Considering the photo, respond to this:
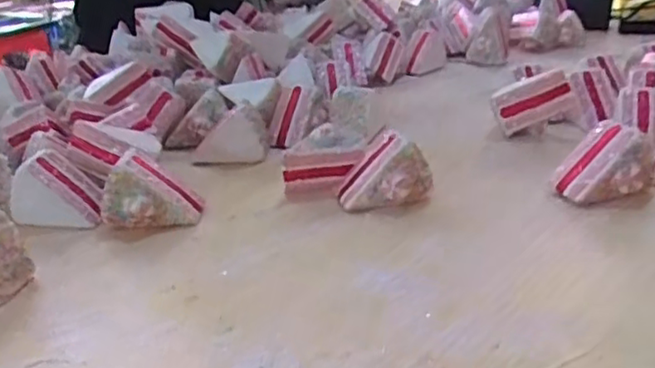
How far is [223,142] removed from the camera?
0.73 metres

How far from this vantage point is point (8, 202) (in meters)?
0.60

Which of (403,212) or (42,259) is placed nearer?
(42,259)

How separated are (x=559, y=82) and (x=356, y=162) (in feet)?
0.91

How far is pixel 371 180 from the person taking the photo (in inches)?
23.74

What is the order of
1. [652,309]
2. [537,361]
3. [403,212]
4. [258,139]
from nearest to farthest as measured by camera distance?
[537,361], [652,309], [403,212], [258,139]

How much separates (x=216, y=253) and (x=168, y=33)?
1.614 ft

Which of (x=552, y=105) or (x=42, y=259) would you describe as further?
(x=552, y=105)

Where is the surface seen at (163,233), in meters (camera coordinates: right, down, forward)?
(-0.150, 0.045, 0.582)

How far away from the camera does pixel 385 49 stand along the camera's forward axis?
3.430 ft

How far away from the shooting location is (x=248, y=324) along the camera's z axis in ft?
1.47

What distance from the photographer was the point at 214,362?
412 mm

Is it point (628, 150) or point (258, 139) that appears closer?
point (628, 150)

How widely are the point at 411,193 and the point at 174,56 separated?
0.50m

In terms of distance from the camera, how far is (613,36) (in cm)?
125.2

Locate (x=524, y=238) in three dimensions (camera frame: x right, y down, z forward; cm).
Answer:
(16.8, 4.7, 55.0)

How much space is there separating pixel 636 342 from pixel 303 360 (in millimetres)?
215

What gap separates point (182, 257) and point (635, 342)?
0.35 metres

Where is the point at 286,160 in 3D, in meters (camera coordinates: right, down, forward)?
(-0.040, -0.023, 0.626)

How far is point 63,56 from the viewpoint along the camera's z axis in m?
0.98

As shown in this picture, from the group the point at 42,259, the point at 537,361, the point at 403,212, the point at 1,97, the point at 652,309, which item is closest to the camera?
the point at 537,361

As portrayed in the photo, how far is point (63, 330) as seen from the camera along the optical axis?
0.45m

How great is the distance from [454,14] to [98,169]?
817mm
